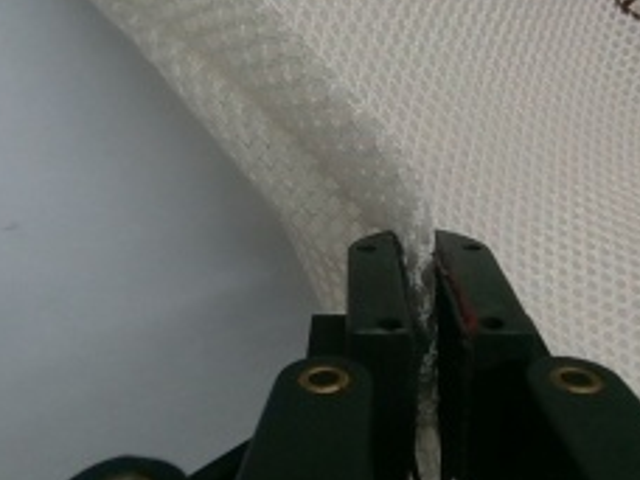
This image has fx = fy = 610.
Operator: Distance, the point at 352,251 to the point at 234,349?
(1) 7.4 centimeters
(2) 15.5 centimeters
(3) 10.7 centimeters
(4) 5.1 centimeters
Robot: 4
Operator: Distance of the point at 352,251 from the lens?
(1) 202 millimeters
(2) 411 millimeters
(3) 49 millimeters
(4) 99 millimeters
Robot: 4
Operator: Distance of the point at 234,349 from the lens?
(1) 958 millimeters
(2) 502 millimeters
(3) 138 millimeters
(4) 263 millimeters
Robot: 3
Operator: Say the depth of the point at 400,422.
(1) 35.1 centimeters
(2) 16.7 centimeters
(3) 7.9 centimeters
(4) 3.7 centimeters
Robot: 3
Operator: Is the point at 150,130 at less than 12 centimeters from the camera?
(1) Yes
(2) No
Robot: 2
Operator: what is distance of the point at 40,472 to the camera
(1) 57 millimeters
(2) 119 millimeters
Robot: 2
